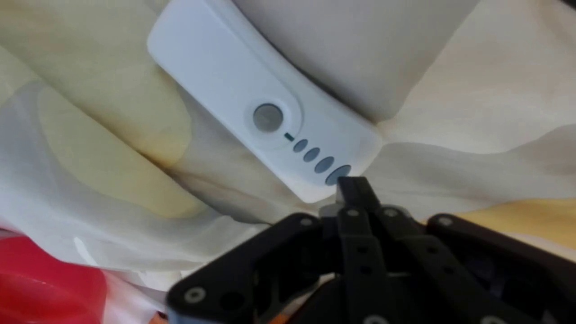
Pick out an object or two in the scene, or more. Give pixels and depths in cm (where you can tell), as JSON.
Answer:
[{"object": "white remote", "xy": [230, 76], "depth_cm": 15.8}, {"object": "largest oval button", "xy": [336, 176]}, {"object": "round grey button", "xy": [268, 118], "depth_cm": 16.6}]

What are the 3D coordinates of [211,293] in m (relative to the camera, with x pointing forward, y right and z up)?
(0.086, -0.020, -0.034)

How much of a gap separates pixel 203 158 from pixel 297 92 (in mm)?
74

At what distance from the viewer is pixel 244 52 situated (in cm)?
15.3

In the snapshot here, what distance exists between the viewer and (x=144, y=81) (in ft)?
0.567

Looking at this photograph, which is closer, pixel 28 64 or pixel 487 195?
pixel 28 64

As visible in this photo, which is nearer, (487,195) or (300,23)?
(300,23)

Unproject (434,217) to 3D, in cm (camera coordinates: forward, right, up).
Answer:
(12.4, 5.4, -2.0)

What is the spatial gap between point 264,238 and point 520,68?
140mm

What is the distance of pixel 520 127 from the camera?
0.168 m

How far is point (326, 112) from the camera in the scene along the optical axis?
0.166 meters

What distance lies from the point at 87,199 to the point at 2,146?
4.2cm

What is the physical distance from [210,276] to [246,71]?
0.099 m

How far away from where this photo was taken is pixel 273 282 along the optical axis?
104mm

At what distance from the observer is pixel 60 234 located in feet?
0.578

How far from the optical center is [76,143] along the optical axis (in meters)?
0.164

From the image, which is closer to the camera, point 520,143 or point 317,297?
point 317,297

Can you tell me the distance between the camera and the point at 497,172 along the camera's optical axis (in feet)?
0.604
